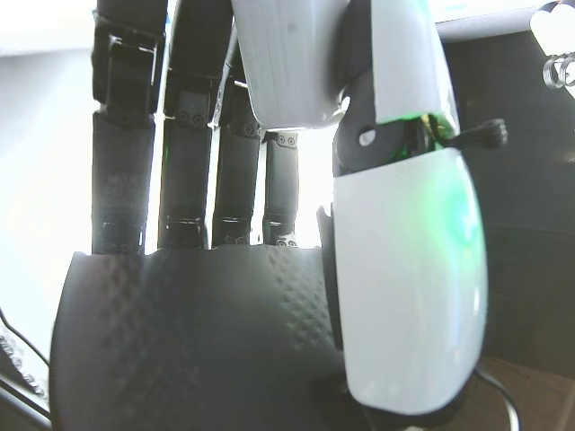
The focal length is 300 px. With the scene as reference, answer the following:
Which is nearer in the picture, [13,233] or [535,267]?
[13,233]

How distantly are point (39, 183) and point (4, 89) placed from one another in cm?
11.5

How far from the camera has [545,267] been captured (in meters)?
0.78

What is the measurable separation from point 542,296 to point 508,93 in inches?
21.74

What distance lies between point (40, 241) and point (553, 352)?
4.050ft

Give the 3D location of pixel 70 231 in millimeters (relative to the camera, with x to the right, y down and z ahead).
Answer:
(-298, -8, 387)

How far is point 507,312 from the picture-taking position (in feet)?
2.84

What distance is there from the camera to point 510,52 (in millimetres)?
715

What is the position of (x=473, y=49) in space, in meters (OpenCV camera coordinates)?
(0.458, -0.487, 0.758)

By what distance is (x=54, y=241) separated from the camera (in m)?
0.38

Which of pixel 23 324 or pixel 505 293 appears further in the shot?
pixel 505 293

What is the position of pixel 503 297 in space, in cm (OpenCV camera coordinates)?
(60.1, 17.7, 85.6)

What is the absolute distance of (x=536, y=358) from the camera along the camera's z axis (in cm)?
87.4

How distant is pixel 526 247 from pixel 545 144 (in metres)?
0.27

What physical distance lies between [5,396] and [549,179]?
3.615ft

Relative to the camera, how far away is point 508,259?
813 millimetres

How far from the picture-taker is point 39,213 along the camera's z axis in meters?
0.37

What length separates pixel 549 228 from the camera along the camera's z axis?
0.74 metres

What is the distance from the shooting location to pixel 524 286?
0.82m

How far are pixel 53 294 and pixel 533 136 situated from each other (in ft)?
3.28
